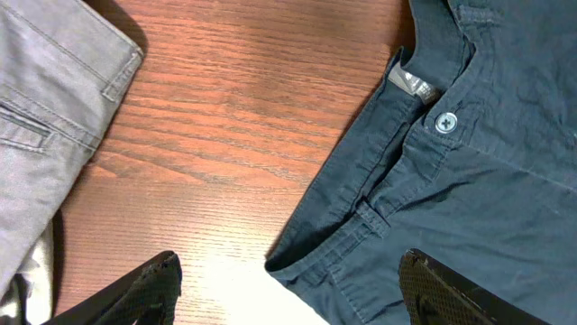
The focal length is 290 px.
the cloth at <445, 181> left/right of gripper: Right
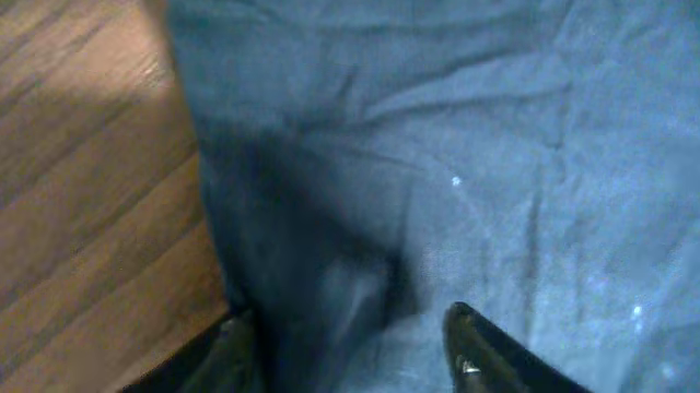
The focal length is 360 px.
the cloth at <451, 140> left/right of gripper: Right
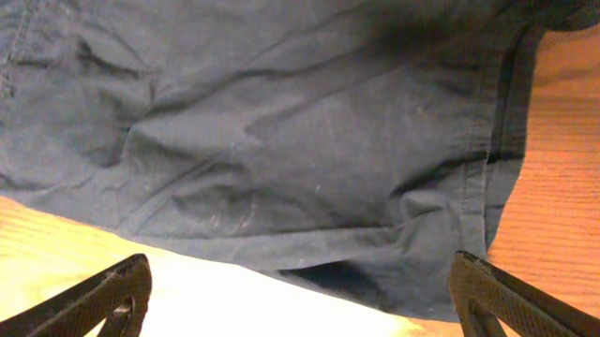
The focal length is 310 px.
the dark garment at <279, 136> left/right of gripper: Left
